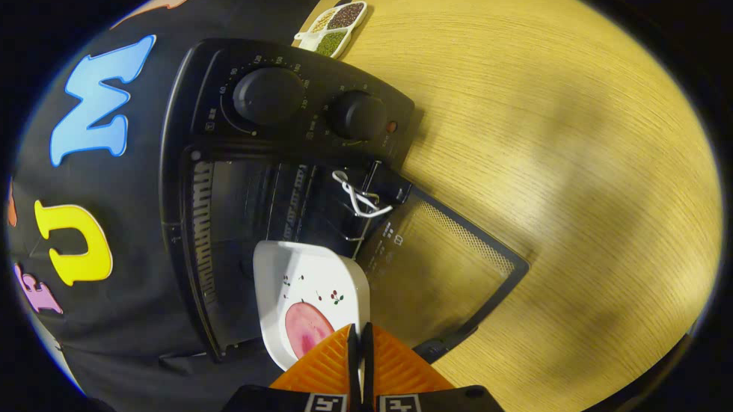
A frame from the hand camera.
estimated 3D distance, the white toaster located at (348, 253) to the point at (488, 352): White toaster not visible
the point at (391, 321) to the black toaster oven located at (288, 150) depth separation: 97 mm
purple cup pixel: Purple cup not found
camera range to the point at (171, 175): 92 mm
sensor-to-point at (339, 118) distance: 139 mm
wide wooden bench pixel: (557, 141)
